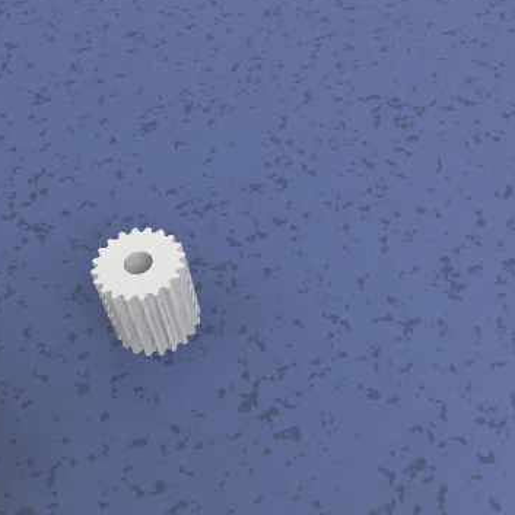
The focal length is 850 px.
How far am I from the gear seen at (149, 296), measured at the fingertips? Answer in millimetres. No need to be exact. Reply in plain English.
The distance separating the gear seen at (149, 296) from the fingertips is 92 mm.
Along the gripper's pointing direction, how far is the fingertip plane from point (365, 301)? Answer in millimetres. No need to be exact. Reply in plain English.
Ignoring sideways offset, point (365, 301) is ahead of the fingertips along the approach axis by 104 mm.
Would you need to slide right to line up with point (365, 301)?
yes
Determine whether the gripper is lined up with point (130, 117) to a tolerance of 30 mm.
no
